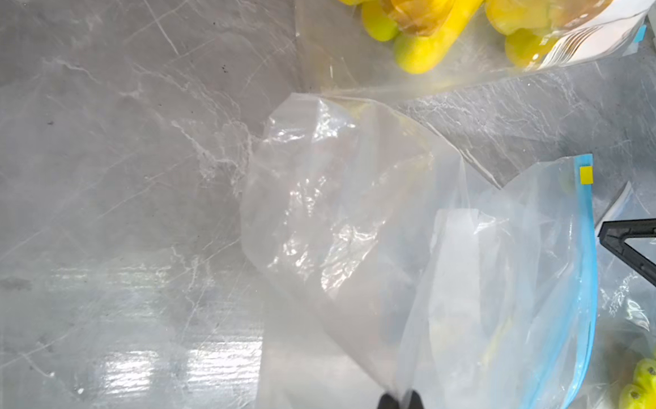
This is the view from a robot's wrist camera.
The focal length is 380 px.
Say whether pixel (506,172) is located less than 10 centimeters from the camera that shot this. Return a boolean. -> false
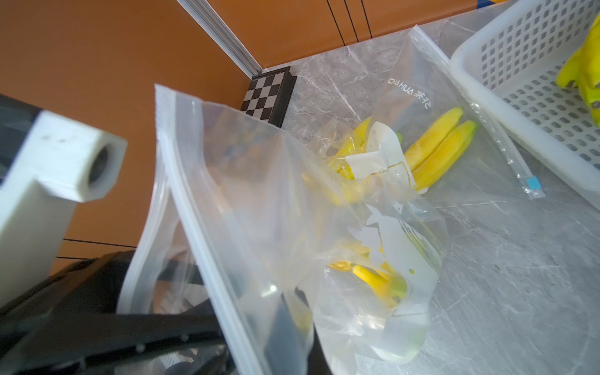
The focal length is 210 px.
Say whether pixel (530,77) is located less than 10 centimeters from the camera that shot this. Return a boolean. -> false
